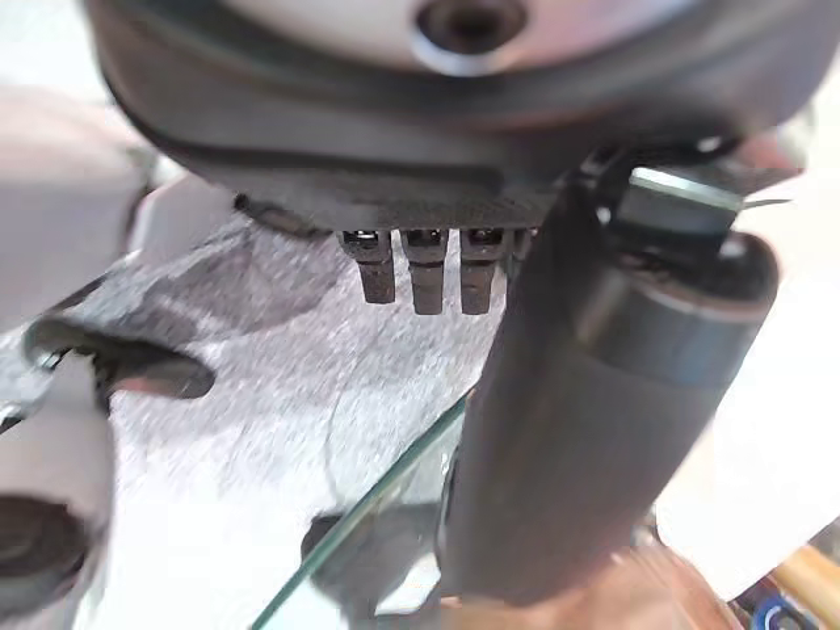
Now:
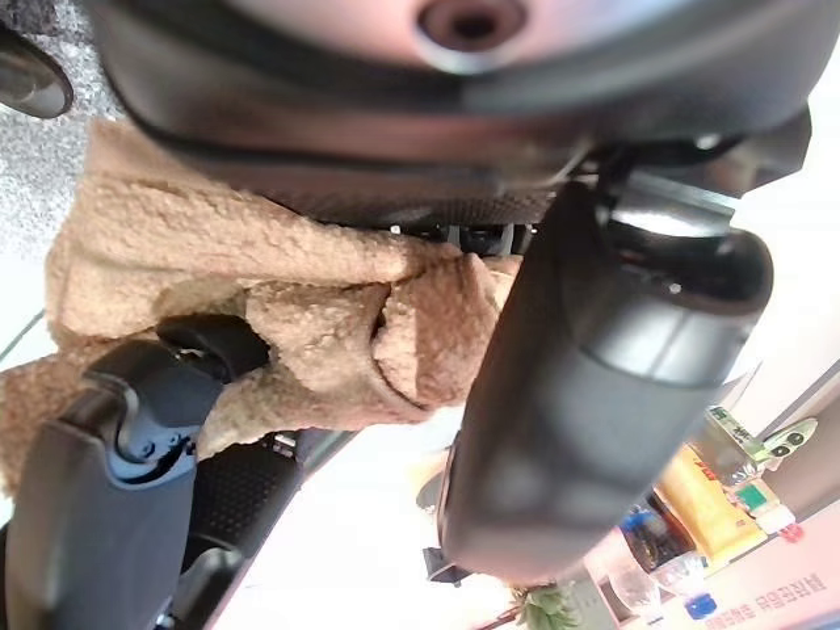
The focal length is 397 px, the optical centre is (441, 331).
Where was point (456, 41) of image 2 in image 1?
on the gripper
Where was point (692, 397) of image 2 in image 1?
on the gripper
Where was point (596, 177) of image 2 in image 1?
on the gripper
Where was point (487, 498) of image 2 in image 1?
on the gripper
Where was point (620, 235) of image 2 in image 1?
on the gripper
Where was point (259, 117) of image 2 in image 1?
on the gripper
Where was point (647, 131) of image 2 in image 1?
on the gripper
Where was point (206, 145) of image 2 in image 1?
on the gripper
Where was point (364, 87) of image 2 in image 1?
on the gripper
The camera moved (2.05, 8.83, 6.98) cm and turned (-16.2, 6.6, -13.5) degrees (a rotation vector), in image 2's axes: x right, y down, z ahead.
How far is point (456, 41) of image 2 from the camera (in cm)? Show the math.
In image 1: it moves with the camera, so can't triangulate
Depth by eye ≈ 4.2 cm
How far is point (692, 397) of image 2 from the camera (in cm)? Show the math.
In image 1: it moves with the camera, so can't triangulate
Depth by eye ≈ 5.6 cm
